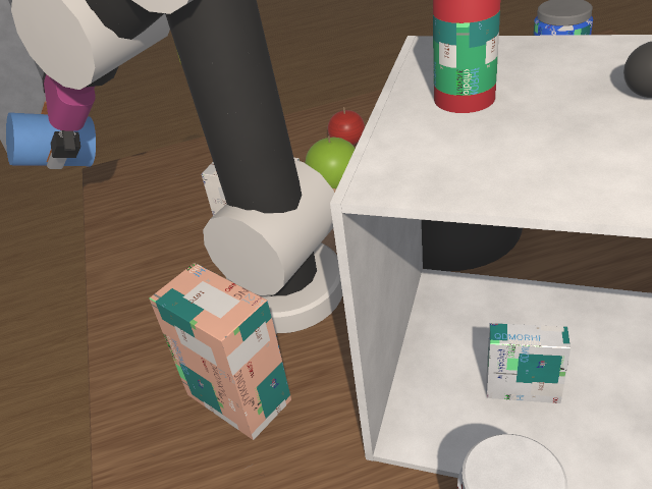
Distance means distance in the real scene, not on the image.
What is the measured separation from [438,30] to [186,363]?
395mm

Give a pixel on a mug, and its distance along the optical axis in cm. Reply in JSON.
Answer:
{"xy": [37, 141], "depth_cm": 85.2}

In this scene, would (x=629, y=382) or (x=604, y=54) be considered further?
(x=629, y=382)

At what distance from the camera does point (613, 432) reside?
2.022 ft

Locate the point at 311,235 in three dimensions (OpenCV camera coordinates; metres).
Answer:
(-0.016, -0.009, 0.725)

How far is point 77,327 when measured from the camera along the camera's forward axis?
2.060 metres

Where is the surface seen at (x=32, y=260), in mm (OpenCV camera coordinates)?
(-1072, 58, 2360)

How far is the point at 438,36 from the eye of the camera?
0.480m

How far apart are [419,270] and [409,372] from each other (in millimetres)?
142

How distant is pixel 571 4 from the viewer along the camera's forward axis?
102.9 centimetres

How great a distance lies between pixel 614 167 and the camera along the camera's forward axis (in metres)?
0.430

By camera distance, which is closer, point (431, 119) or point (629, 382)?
point (431, 119)

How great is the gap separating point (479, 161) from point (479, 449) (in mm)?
213

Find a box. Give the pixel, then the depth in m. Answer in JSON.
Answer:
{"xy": [527, 362], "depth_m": 0.615}

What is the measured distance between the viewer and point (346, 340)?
749 mm

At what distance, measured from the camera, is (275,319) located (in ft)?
2.457

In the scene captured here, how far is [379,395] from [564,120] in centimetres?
30.1

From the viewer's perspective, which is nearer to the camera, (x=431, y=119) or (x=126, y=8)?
(x=431, y=119)

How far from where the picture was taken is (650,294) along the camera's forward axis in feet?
2.430
